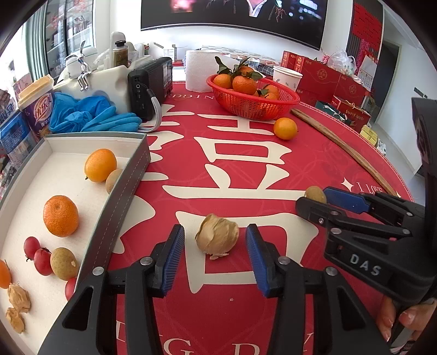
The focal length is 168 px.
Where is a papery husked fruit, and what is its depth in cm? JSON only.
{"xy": [217, 236], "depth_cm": 10.7}
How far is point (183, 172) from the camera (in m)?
0.17
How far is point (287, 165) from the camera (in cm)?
19.3
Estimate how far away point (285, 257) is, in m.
0.07
